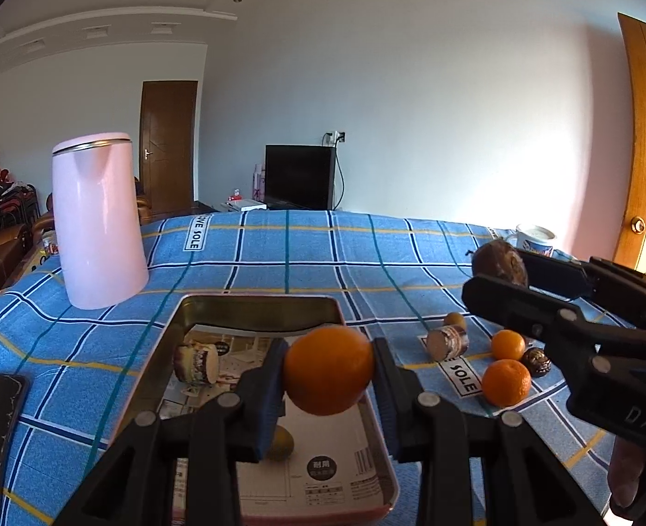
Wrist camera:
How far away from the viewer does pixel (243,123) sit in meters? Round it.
Approximately 2.7m.
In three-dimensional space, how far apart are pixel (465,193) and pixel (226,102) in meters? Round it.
approx 3.0m
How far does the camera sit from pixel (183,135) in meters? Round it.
The camera is 3.6m from pixel (183,135).
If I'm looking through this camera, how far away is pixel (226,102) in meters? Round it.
Looks like 2.9m.
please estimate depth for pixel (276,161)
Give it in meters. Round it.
Maybe 2.0m.
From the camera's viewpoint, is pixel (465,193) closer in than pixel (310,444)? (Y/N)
N.
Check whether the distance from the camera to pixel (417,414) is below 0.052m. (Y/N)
N.
